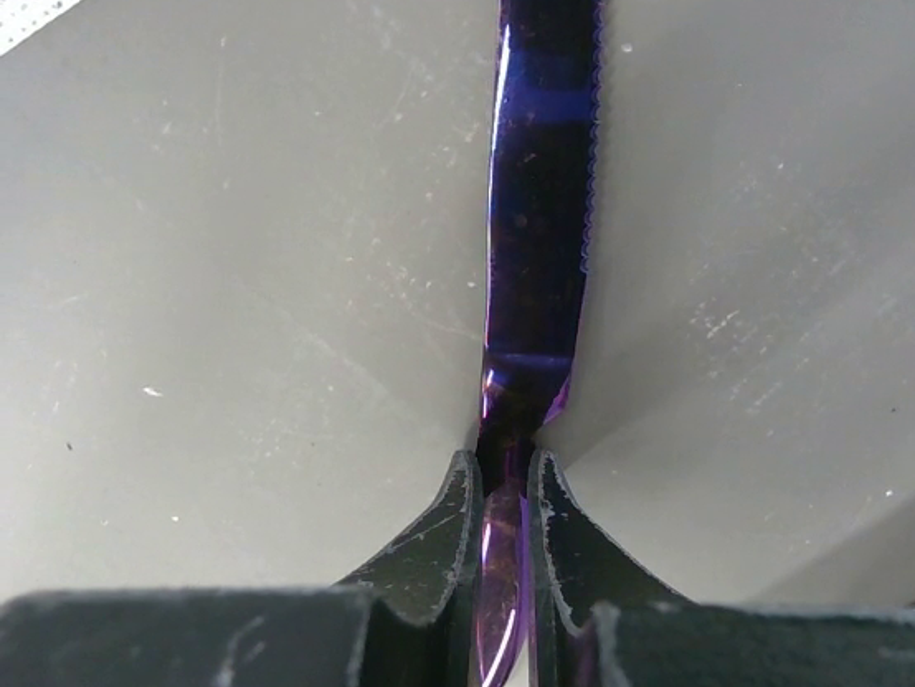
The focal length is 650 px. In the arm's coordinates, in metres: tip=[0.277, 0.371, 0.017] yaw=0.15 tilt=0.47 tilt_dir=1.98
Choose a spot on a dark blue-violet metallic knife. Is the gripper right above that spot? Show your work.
Dark blue-violet metallic knife: pixel (549, 12)
Going straight down, the gripper lands at: (513, 460)
Error right in the image ≈ 0.007 m
Error up in the image ≈ 0.091 m
Image right, in the arm's axes = (cos(yaw), sin(yaw)) = (cos(0.15), sin(0.15)) = (0.989, 0.149)
Image up, in the arm's axes = (-sin(yaw), cos(yaw)) = (-0.149, 0.989)
Move = error right · image right + error up · image up = 0.007 · (0.989, 0.149) + 0.091 · (-0.149, 0.989) = (-0.007, 0.091) m
New position = tip + move = (0.277, 0.371) + (-0.007, 0.091) = (0.270, 0.462) m
Length of the move = √((-0.007)² + 0.091²) = 0.091 m
Lined up (within 0.02 m)? 0.091 ≥ 0.02, so no
